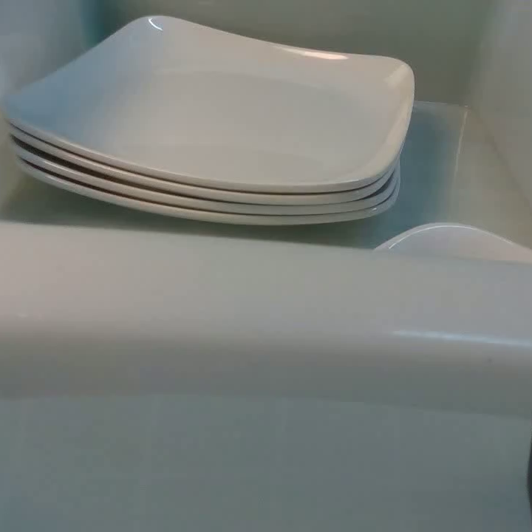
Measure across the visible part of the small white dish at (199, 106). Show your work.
Actual size ≈ 23.2 cm
Opposite edges: (48, 76), (402, 142)
Apparent size = sqrt((402 - 48)^2 + (142 - 76)^2) = 360 px
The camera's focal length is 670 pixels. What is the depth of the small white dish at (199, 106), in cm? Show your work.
Depth = focal length * actual size / apparent size = 670 * 23.2 / 360 = 43.2 cm
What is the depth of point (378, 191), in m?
0.388
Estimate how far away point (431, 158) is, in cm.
51.7
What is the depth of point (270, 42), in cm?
54.5
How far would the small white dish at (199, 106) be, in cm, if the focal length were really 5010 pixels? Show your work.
Depth = focal length * actual size / apparent size = 5010 * 23.2 / 360 = 322.9 cm
